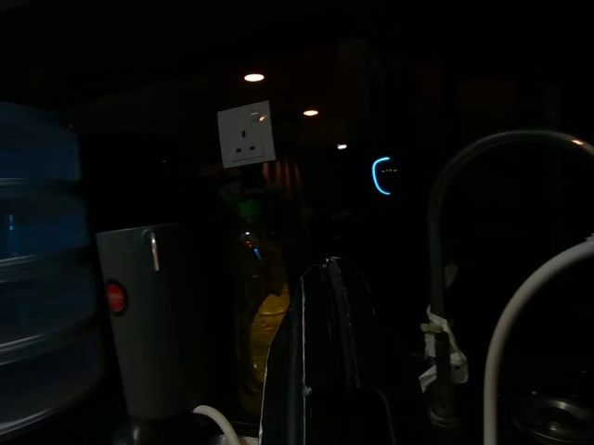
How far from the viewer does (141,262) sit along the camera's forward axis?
0.438m

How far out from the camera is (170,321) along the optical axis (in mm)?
449

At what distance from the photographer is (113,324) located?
0.458 meters

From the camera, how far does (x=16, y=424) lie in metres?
0.446

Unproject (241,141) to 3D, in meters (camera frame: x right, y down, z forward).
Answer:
(-0.077, -0.098, 0.513)

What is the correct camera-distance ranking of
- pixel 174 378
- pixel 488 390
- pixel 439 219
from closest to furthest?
pixel 488 390, pixel 439 219, pixel 174 378

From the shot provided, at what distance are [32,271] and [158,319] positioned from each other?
172 millimetres

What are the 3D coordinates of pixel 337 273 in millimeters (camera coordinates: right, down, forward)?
(9, 14, 89)

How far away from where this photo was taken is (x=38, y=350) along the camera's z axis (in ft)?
1.506

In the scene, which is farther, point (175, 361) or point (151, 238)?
point (175, 361)

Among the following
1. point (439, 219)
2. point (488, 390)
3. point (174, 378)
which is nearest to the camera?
point (488, 390)

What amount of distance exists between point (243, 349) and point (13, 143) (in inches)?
15.85

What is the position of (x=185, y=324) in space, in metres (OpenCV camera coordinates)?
(-0.139, 0.137, 0.459)

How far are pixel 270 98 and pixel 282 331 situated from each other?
1.502 ft

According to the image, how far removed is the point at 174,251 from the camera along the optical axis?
45.1 centimetres

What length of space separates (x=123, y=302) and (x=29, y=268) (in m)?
0.132

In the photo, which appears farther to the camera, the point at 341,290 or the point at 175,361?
the point at 175,361

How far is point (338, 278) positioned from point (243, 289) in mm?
401

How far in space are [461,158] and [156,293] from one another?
1.187 feet

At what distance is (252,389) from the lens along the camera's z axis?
46.9cm

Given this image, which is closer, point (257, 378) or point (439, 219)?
point (439, 219)

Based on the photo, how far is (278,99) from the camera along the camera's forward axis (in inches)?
19.50

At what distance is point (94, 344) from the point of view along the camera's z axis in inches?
22.34
